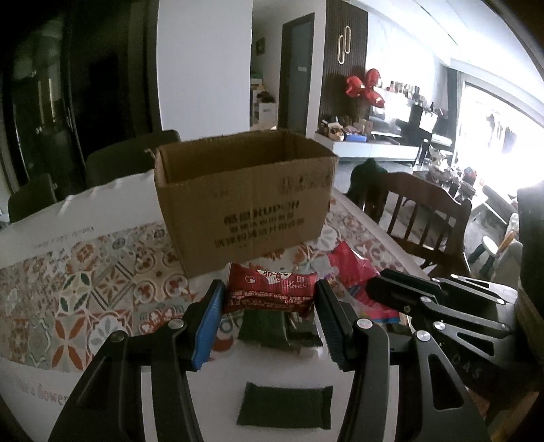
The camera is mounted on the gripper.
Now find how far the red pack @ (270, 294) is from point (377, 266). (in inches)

10.6 inches.

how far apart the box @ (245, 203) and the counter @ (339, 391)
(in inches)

9.6 inches.

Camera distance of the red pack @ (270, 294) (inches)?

4.4 inches.

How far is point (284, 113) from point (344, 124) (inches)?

50.4 inches.

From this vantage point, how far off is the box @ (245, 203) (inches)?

9.4 inches.

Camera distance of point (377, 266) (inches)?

12.3 inches.

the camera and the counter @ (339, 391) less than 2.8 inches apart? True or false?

False.

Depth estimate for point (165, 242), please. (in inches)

13.3 inches.

